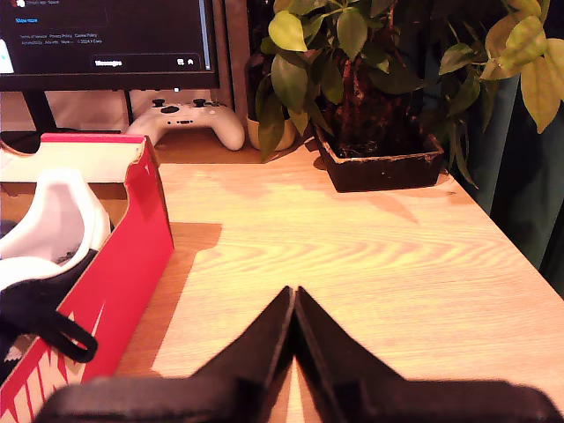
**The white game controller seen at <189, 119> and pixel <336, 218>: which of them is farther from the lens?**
white game controller seen at <189, 119>

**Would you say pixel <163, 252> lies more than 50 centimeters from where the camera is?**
no

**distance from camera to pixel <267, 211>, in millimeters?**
425

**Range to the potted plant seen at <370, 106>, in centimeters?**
47

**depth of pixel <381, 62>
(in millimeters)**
401

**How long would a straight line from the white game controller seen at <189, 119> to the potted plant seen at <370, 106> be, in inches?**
10

